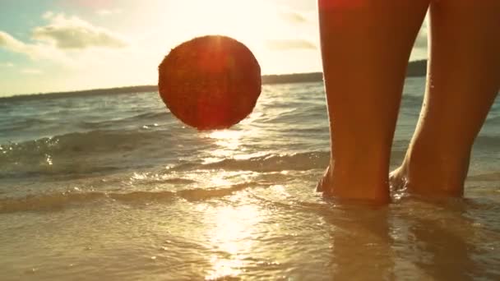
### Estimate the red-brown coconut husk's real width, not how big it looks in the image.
About 0.125 meters across.

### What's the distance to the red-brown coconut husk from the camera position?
Depth: 1.076 meters.

